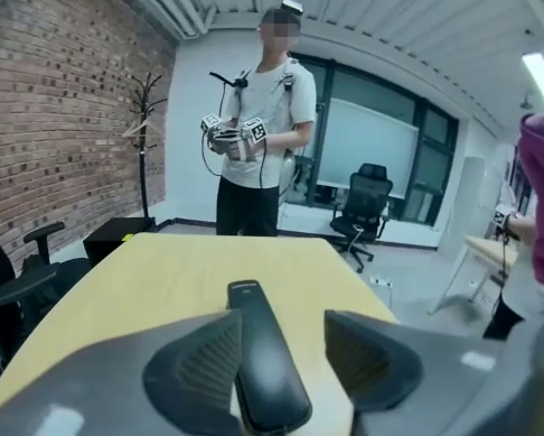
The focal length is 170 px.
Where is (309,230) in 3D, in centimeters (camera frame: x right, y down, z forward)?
(53.0, 17.1, 233.1)

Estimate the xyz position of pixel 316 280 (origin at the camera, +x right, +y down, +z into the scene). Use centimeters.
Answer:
(8.9, 12.7, 31.9)

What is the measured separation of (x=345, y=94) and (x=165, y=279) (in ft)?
9.185

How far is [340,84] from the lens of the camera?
193.7cm

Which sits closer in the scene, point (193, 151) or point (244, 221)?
point (244, 221)

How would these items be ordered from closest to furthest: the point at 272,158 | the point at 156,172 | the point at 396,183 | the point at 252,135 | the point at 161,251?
the point at 161,251, the point at 252,135, the point at 272,158, the point at 156,172, the point at 396,183

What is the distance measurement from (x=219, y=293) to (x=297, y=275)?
0.158 meters

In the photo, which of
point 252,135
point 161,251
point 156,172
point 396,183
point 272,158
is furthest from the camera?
point 396,183

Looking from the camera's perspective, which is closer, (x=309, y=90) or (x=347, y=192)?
(x=309, y=90)

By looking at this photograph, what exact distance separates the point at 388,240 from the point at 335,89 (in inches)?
94.60

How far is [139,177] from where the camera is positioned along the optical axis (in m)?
1.589

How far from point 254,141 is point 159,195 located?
1980 millimetres

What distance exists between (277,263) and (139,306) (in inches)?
10.92

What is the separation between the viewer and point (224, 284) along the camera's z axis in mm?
291

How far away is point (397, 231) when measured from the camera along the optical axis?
2259mm

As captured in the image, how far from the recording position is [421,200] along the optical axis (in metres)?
2.304

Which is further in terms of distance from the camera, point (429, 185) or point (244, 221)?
point (429, 185)

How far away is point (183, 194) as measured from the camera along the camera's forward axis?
216.9cm

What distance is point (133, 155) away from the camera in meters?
1.445

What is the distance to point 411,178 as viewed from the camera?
2.195m

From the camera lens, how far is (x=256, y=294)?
0.633 feet

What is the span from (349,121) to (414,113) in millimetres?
1249

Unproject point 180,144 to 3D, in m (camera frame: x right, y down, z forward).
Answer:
(-1.174, -0.957, 1.969)
